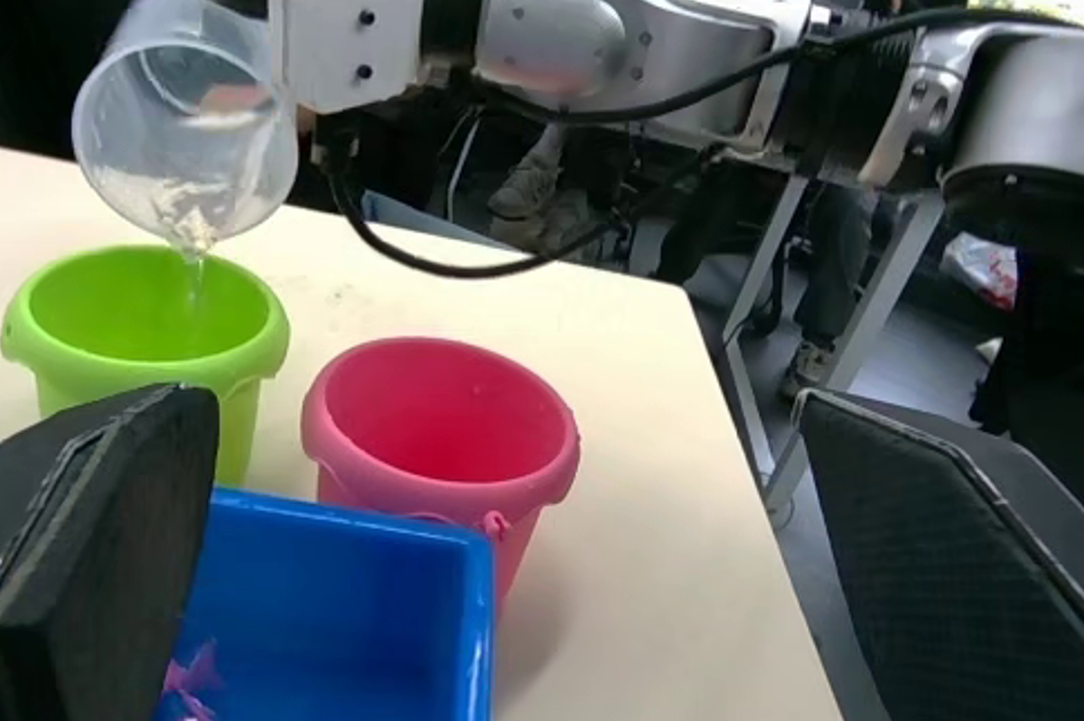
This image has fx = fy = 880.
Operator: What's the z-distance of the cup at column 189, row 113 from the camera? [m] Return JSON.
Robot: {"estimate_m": 0.34}
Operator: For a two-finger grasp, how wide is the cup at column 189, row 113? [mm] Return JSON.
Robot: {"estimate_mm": 80}
